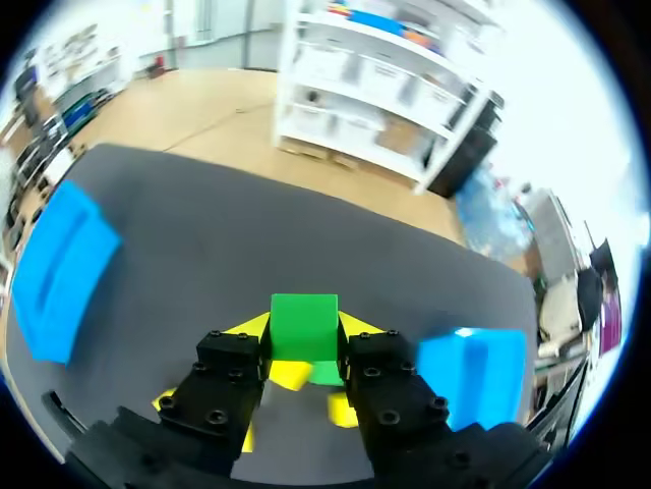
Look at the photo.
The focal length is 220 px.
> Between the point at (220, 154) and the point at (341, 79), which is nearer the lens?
point at (341, 79)
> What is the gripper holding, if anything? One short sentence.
The gripper is holding a green block.
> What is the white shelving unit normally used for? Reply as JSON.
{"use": "storing things"}
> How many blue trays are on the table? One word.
Two
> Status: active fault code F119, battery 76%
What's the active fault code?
Fault code F119
